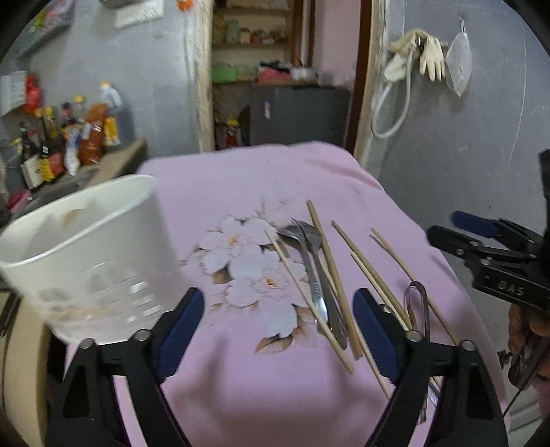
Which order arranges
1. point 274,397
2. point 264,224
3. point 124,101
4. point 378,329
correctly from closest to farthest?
point 378,329 → point 274,397 → point 264,224 → point 124,101

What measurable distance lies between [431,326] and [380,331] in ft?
0.53

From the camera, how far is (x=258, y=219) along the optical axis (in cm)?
29.0

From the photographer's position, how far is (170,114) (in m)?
0.64

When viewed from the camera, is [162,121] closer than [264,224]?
No

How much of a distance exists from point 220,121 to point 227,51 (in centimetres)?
70.7

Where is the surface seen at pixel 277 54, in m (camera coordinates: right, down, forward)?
(0.024, -1.603, 1.598)

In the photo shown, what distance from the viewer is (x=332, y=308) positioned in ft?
0.63

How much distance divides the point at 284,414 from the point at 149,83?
34.01 inches

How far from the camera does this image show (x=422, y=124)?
2.226 feet

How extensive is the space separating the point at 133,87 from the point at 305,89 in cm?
86.9

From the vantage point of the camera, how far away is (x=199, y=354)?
14.8cm

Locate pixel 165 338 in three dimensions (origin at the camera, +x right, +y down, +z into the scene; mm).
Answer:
(-42, 43, 67)

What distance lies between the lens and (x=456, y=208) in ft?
1.97

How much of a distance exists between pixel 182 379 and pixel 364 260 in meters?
0.22

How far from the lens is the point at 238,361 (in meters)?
0.15

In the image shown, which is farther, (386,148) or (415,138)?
(386,148)

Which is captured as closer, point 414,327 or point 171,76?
point 414,327

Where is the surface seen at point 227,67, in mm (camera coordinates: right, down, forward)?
(-424, -1392, 1536)

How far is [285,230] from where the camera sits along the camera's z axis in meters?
0.27

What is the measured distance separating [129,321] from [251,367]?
3.95 inches

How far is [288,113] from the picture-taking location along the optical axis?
1100 millimetres

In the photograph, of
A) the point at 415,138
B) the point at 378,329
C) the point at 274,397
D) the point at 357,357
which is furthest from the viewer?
the point at 415,138
